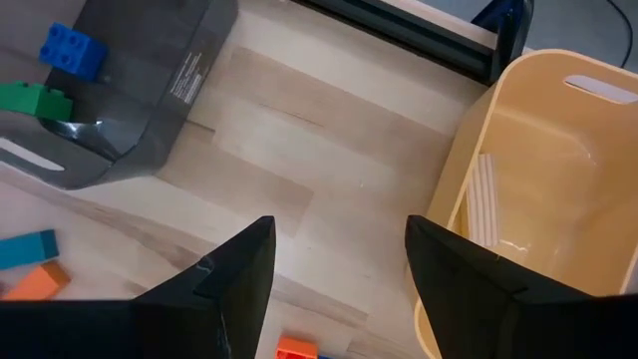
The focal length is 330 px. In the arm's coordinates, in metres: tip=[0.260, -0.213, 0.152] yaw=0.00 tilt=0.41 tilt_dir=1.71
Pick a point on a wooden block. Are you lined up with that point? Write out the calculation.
Wooden block: pixel (47, 278)
Spot straight below the gripper: (342, 209)
Offset right in the image ≈ -0.238 m
Offset up in the image ≈ -0.058 m
Image right, in the arm's axes = (cos(yaw), sin(yaw)) = (cos(0.00), sin(0.00)) = (1.000, 0.000)
Image up, in the arm's axes = (-sin(yaw), cos(yaw)) = (0.000, 1.000)
Move = offset right * image right + offset up * image up = -0.238 * (1.000, 0.000) + (-0.058) * (0.000, 1.000) = (-0.238, -0.058) m
Target = tip + move = (0.260, -0.213) + (-0.238, -0.058) = (0.022, -0.271) m
Distance to move = sqrt((-0.238)^2 + (-0.058)^2) = 0.245 m
Lined up (within 0.02 m)? 0.245 >= 0.02, so no
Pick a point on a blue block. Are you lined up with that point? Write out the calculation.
Blue block: pixel (72, 51)
Spot straight below the gripper: (342, 209)
Offset right in the image ≈ -0.213 m
Offset up in the image ≈ 0.123 m
Image right, in the arm's axes = (cos(yaw), sin(yaw)) = (cos(0.00), sin(0.00)) = (1.000, 0.000)
Image up, in the arm's axes = (-sin(yaw), cos(yaw)) = (0.000, 1.000)
Move = offset right * image right + offset up * image up = -0.213 * (1.000, 0.000) + 0.123 * (0.000, 1.000) = (-0.213, 0.123) m
Target = tip + move = (0.260, -0.213) + (-0.213, 0.123) = (0.047, -0.090) m
Distance to move = sqrt((-0.213)^2 + 0.123^2) = 0.246 m
Lined up (within 0.02 m)? 0.246 >= 0.02, so no
